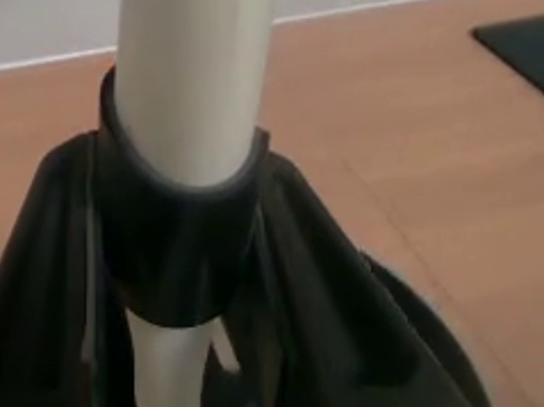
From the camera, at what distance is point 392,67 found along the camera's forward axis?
717 mm

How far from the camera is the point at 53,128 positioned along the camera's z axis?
578mm

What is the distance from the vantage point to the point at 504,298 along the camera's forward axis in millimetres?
502

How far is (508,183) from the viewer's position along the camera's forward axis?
59.6 cm

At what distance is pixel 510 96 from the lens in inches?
27.16

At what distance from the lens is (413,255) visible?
52.2 centimetres

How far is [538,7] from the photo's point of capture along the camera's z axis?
84.1cm

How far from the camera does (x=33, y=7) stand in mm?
646
